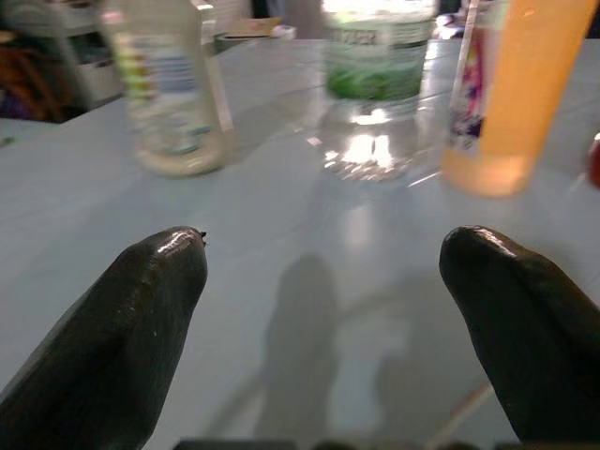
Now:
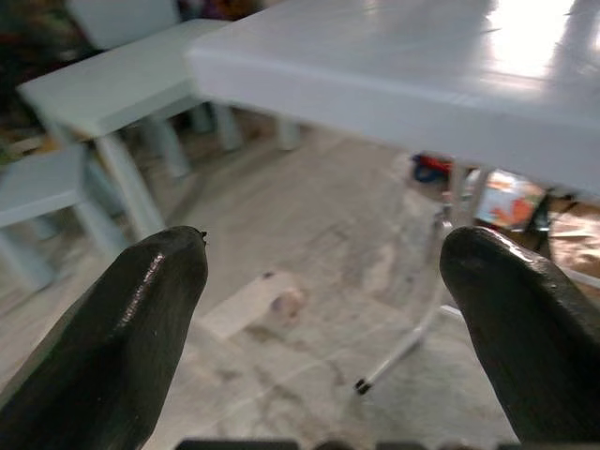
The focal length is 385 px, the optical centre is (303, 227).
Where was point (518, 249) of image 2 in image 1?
on the gripper
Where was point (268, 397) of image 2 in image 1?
out of view
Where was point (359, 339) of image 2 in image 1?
out of view
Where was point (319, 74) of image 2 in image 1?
out of view
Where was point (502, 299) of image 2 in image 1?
on the gripper
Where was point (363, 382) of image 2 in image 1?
out of view
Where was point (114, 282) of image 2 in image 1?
on the gripper
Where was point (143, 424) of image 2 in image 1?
on the gripper
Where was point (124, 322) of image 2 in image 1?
on the gripper
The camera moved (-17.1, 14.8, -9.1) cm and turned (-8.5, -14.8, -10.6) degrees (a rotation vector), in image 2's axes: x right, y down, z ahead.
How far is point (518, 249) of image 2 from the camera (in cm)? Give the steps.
In image 1: it moves with the camera, so can't triangulate
Depth ~ 8.3 cm
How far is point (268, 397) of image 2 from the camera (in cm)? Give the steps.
In image 1: out of view, so can't triangulate
Depth ~ 86.2 cm
